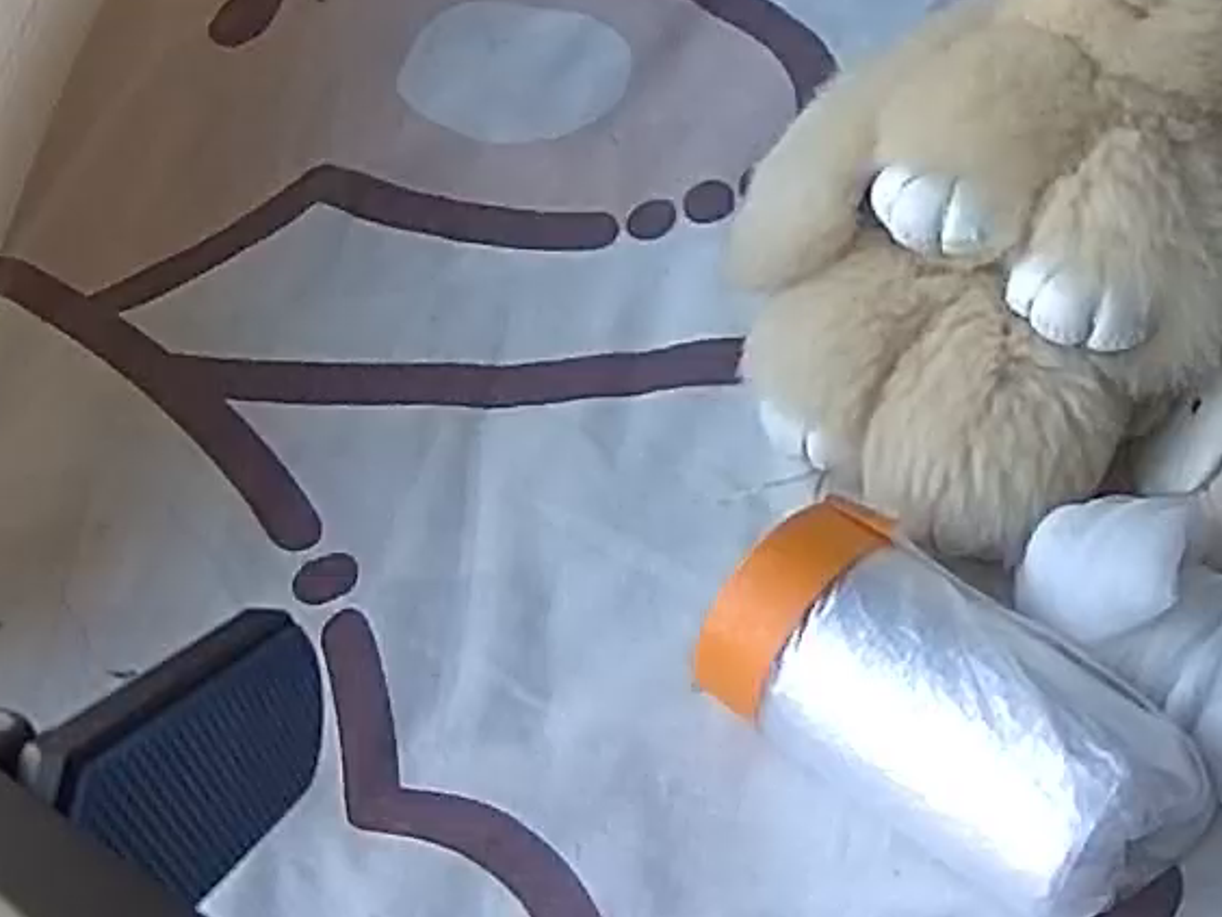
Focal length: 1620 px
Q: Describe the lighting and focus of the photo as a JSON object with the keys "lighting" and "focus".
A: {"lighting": "soft daylight with a bright glare on shiny plastic", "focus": "slightly soft"}
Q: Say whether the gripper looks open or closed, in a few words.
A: It looks open, though only one finger is visible.
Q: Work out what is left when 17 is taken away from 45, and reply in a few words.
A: 28 is left.
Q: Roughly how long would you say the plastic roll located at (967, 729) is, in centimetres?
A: 9.4
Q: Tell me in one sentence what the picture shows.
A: A beige furry plush toy with white paws and a clear plastic roll with an orange band lie on a pale cloth printed with brown lines, with a dark ridged gripper finger at the lower left.
